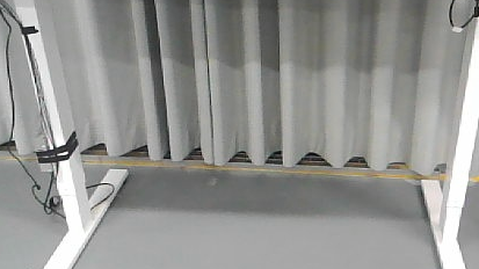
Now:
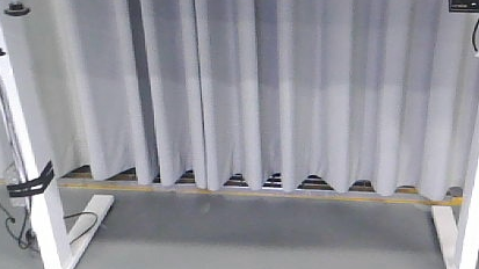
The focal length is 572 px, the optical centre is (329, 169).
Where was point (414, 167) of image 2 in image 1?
[405, 145]
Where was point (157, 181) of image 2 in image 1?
[167, 157]
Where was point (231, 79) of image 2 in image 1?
[236, 62]
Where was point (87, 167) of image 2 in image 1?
[102, 145]
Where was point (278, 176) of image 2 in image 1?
[280, 154]
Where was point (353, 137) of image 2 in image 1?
[348, 116]
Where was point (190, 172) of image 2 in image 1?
[198, 149]
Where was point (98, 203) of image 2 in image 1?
[113, 176]
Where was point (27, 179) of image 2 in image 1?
[54, 146]
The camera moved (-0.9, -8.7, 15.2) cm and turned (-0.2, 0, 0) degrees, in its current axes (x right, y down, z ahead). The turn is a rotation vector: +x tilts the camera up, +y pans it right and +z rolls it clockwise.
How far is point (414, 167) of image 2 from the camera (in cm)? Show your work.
Same point in image 1: (405, 145)
Lens distortion: small
With the camera's turn undone = (405, 145) rotated by (0.2, 0, 0) degrees = (405, 143)
Shift in y = 143 - 167 = -24 px
Pixels from centre = 143 - 169 = -26 px
Depth = (focal length × move down - pixels from centre × move ahead) / shift = (572 × (-8.7) - (-26) × 15.2) / (-24) = (-4976.4 - (-395.2)) / (-24) = -4581.2 / (-24) = 190.9 cm
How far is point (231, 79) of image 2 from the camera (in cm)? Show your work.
Same point in image 1: (236, 62)
Lens distortion: small
With the camera's turn undone = (236, 62) rotated by (0.2, 0, 0) degrees = (236, 60)
Shift in y = 60 - 79 = -19 px
Pixels from centre = 60 - 169 = -109 px
Depth = (focal length × move down - pixels from centre × move ahead) / shift = (572 × (-8.7) - (-109) × 15.2) / (-19) = (-4976.4 - (-1656.8)) / (-19) = -3319.6 / (-19) = 174.7 cm
